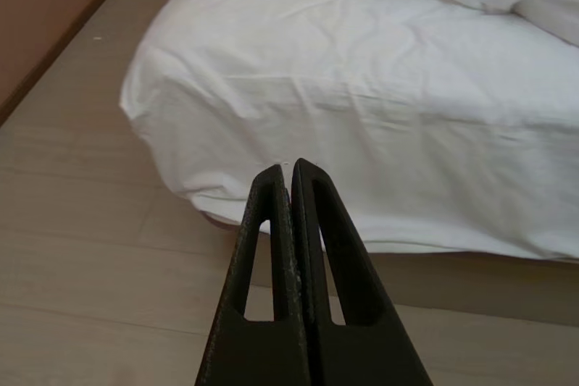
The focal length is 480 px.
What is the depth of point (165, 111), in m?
0.684
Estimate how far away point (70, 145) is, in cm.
137.3
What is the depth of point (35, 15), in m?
1.570
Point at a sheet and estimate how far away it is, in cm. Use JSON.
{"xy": [498, 147], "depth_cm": 59.8}
